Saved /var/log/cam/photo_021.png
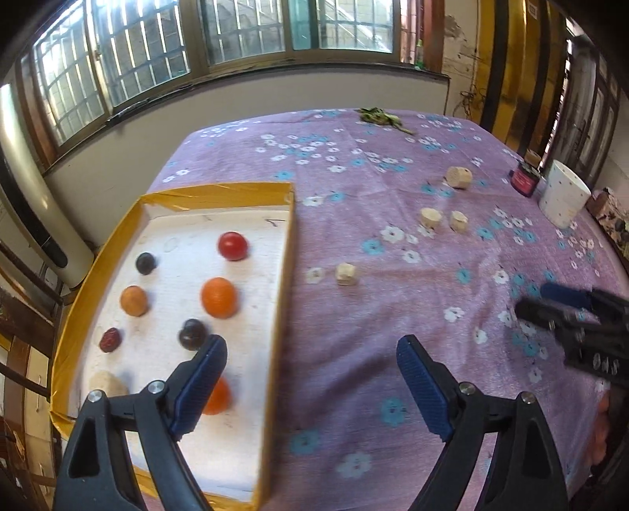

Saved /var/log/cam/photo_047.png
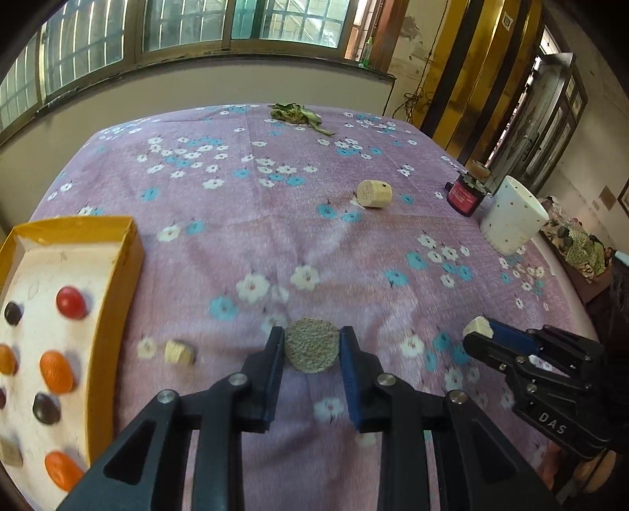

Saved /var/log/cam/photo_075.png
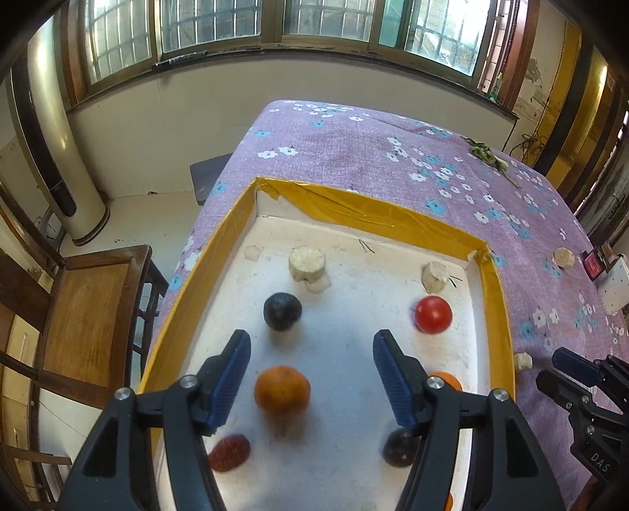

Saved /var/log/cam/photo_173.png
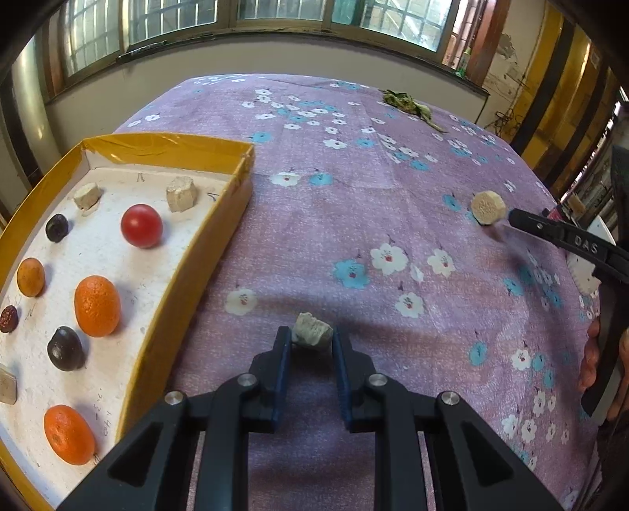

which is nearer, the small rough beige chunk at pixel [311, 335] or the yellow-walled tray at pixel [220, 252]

the small rough beige chunk

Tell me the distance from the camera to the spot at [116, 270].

around 128 mm

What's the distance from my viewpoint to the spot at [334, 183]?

around 199 mm

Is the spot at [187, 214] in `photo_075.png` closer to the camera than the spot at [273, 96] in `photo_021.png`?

no

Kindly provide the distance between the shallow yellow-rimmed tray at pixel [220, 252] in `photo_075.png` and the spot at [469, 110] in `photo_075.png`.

around 1400 mm

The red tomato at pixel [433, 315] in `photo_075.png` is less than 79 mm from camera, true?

no

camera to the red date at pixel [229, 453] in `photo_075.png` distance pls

around 100 mm

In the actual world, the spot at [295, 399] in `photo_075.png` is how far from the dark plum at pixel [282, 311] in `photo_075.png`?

around 57 mm

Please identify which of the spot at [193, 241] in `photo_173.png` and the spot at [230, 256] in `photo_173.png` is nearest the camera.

the spot at [193, 241] in `photo_173.png`

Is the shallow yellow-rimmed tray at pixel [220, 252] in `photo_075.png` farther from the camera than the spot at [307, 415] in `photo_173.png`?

yes

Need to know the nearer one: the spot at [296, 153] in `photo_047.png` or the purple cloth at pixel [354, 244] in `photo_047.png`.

the purple cloth at pixel [354, 244] in `photo_047.png`

